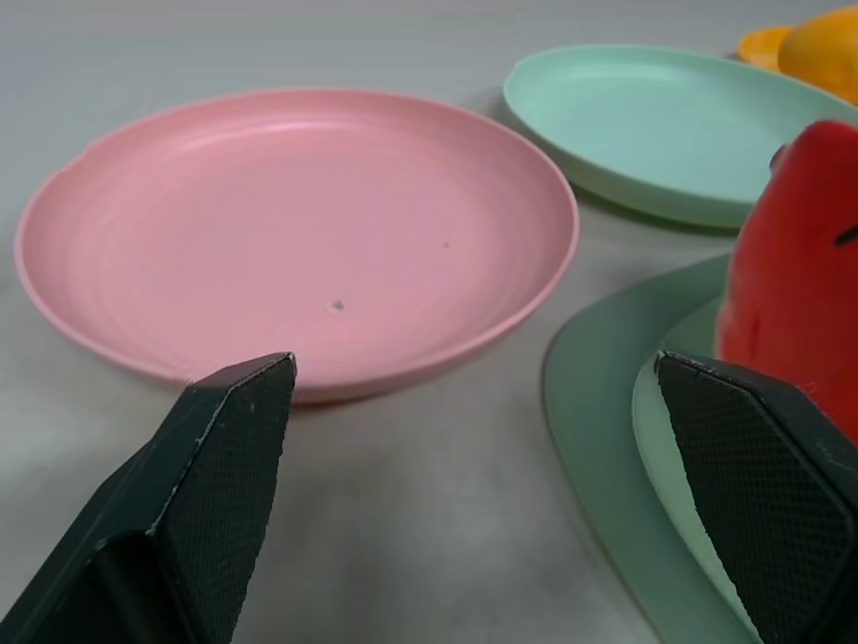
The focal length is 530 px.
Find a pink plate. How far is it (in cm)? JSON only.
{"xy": [296, 228], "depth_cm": 22.1}
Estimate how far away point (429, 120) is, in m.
0.27
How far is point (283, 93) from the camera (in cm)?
26.9
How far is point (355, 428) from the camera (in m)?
0.16
